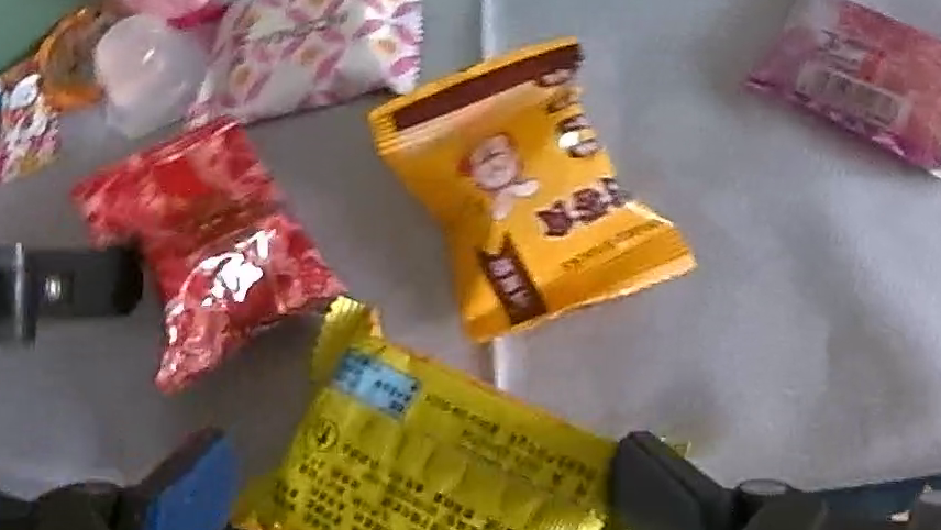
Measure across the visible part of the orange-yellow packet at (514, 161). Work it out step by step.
Physical size: about 7.0 cm
Opposite edges: (469, 69), (586, 306)
Apparent size = sqrt((586 - 469)^2 + (306 - 69)^2) = 264 px
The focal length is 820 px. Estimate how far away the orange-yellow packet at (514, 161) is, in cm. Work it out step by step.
Depth = focal length * physical size / apparent size = 820 * 7.0 / 264 = 21.7 cm
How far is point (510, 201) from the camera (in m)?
0.20
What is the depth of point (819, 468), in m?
0.17
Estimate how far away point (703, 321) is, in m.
0.19
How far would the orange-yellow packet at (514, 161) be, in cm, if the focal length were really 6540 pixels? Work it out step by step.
Depth = focal length * physical size / apparent size = 6540 * 7.0 / 264 = 173.4 cm
